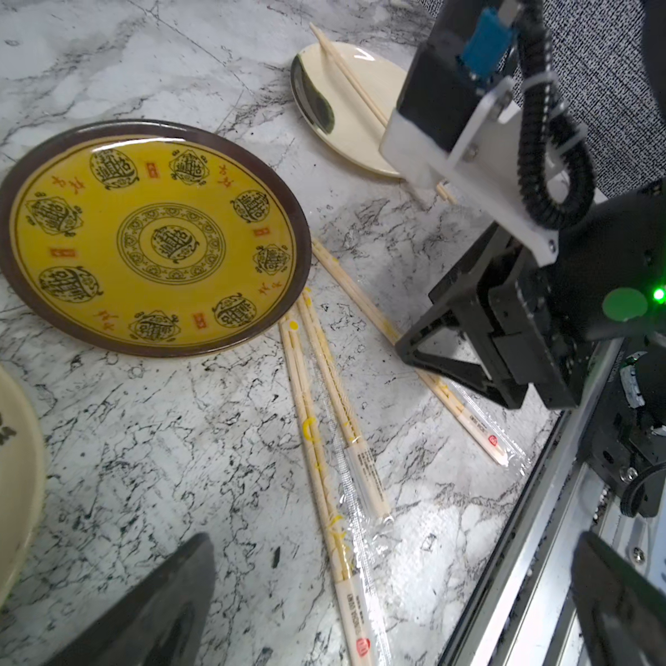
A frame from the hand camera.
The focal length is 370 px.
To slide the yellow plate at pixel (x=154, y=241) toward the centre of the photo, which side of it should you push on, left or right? left
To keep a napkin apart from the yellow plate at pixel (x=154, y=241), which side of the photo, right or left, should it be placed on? right
